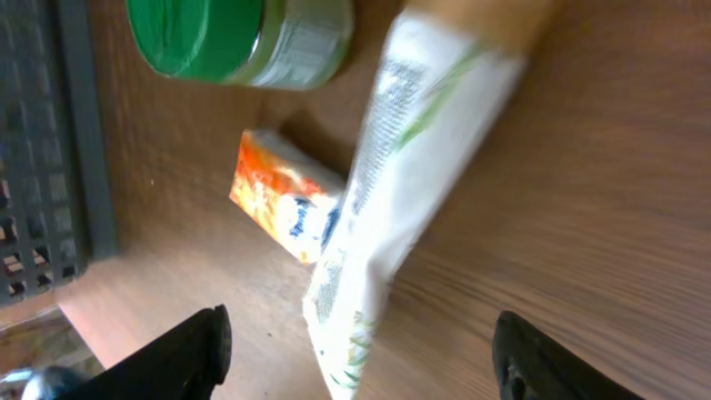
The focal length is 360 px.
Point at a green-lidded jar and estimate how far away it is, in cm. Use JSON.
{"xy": [268, 43], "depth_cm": 14.7}
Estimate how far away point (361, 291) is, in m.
0.16
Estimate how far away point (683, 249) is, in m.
0.12
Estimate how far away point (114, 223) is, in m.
0.44
